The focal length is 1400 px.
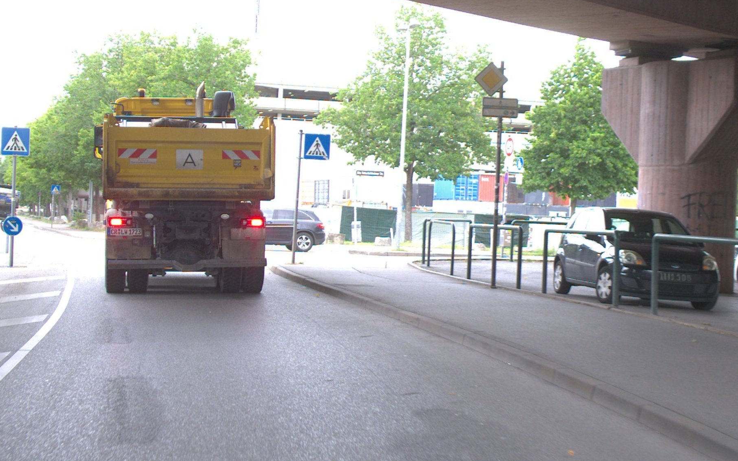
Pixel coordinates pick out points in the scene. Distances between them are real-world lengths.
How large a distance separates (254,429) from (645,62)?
2123 centimetres

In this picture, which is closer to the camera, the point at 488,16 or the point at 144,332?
the point at 144,332

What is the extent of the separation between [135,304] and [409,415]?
34.6ft

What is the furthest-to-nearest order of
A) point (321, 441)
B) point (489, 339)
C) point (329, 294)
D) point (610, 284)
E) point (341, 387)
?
point (329, 294) > point (610, 284) > point (489, 339) > point (341, 387) > point (321, 441)

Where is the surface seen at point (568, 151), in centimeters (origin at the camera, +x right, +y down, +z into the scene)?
(931, -368, 6530)

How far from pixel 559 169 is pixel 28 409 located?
57.5 metres

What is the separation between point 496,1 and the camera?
82.4 ft

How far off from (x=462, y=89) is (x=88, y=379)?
5252 cm

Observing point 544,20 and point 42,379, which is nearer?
point 42,379

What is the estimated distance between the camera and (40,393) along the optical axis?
10.8m

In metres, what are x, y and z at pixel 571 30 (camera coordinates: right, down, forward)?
(4.06, -4.00, 28.05)

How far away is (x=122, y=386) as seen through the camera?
1132 centimetres

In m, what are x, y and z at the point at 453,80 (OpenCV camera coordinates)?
(3.86, -6.79, 63.74)

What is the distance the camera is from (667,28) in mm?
26108

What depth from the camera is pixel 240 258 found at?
21403 millimetres

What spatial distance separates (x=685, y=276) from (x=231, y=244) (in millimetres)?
6695

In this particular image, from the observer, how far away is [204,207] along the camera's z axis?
21134 mm

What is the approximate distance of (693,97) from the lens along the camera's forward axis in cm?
2733

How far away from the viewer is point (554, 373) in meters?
11.7

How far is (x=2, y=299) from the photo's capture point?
66.5 feet

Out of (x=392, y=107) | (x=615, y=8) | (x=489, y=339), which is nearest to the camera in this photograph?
(x=489, y=339)

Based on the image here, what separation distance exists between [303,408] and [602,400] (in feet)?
7.23
